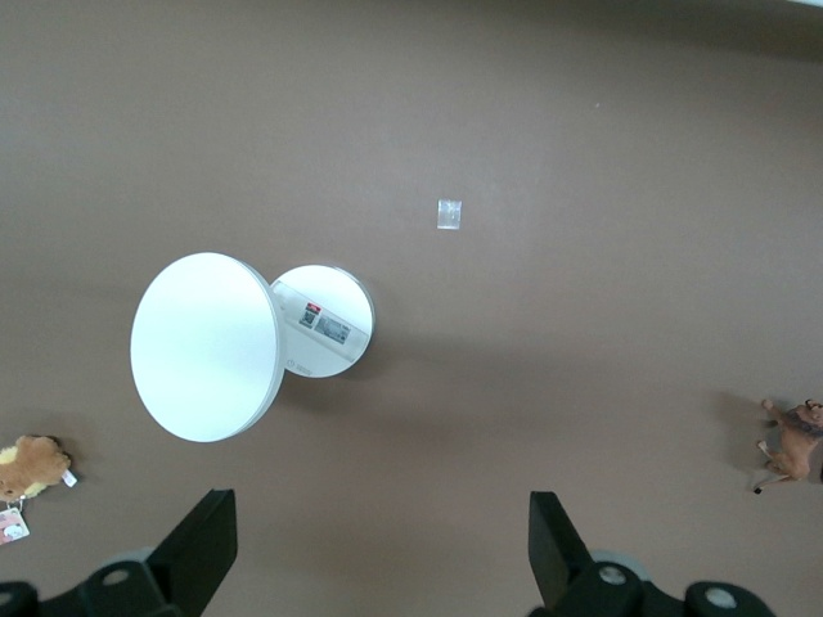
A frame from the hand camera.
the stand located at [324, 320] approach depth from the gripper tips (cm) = 35.9
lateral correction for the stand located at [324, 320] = left
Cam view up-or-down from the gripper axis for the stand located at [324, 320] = up
